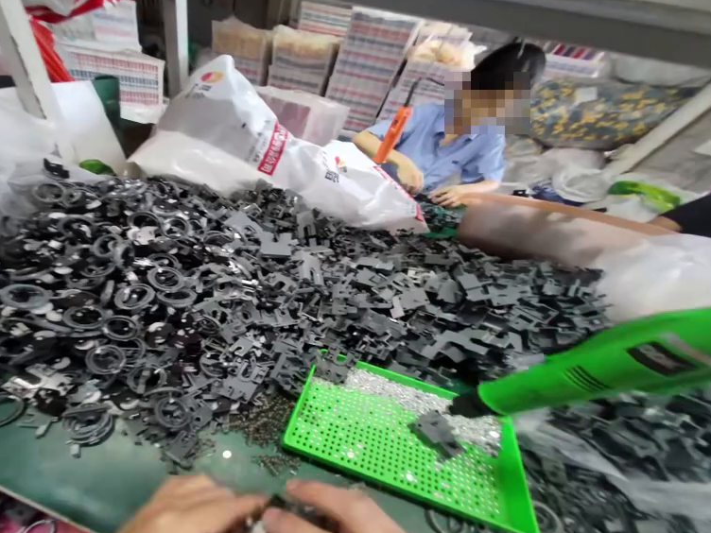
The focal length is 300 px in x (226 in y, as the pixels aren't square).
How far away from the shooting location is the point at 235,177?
0.507 metres

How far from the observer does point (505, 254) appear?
0.696 meters

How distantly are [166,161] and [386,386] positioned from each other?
0.573 metres

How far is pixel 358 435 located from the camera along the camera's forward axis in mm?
334

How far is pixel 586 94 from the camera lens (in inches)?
80.97

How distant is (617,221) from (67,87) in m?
0.854

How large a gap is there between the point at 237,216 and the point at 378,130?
83.1cm

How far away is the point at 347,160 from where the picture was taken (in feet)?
2.602

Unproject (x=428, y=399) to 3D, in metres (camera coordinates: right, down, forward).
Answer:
(0.085, 0.224, 0.407)

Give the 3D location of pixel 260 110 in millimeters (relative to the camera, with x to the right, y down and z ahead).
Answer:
(-198, -420, 600)

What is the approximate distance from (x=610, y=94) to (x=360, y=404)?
2.426 meters

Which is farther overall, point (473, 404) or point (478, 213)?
point (478, 213)

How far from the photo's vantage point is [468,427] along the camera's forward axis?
15.61 inches

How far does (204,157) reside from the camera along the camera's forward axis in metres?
0.481

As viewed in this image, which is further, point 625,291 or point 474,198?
point 474,198

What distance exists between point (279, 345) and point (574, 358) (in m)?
0.253

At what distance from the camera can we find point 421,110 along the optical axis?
1158mm

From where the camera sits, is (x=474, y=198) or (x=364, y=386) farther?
(x=474, y=198)

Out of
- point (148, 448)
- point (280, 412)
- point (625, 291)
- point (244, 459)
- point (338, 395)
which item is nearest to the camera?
point (148, 448)

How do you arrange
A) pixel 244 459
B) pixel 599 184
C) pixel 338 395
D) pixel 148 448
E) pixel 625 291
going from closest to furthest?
pixel 148 448, pixel 244 459, pixel 338 395, pixel 625 291, pixel 599 184

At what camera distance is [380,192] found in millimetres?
697

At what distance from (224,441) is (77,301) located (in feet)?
0.828

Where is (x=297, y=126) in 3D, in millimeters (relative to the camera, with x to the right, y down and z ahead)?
(-398, -1192, 1964)
